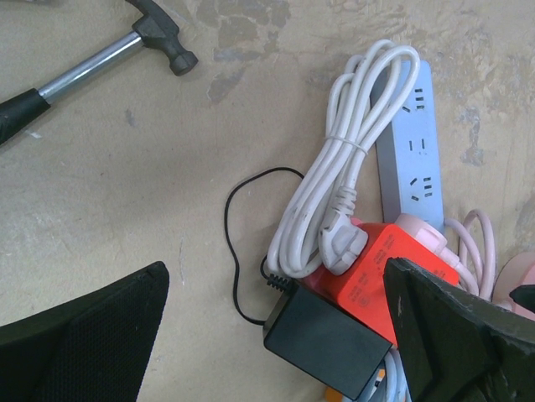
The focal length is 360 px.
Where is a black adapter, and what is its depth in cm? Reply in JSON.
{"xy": [316, 336], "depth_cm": 21.9}
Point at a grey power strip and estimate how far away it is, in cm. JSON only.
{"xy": [407, 143], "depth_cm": 27.9}
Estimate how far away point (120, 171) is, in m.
0.224
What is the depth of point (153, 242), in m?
0.235
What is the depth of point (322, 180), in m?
0.231
